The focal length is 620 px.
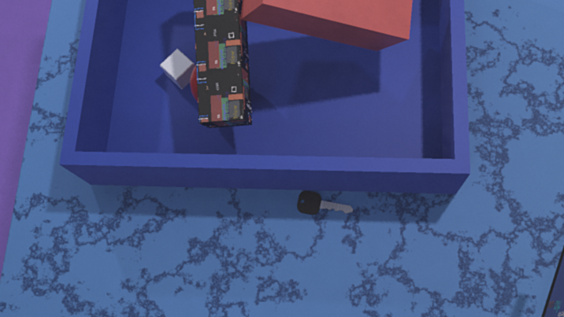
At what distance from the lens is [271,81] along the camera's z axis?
2.195 feet

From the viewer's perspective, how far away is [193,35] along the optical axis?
69.5cm

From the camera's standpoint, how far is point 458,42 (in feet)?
1.912

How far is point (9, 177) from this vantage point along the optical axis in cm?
154.1

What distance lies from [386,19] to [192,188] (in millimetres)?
260

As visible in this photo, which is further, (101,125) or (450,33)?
(101,125)

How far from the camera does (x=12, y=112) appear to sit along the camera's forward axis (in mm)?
1594

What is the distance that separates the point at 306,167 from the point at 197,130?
15.5 cm

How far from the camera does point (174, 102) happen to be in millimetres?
673

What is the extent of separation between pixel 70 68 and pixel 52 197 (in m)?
0.150

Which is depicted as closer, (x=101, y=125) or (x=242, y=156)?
(x=242, y=156)

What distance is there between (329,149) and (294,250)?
0.111 metres

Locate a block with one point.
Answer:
(328,3)

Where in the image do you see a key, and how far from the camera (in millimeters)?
(317,204), 624 millimeters

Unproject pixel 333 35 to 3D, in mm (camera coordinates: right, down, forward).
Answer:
(50, -120, 598)

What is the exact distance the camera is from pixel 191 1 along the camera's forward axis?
0.709 m

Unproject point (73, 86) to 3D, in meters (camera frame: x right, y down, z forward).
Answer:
(-0.204, -0.070, 0.610)

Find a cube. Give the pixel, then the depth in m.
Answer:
[178, 68], 0.656 m

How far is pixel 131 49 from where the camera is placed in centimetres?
69.8
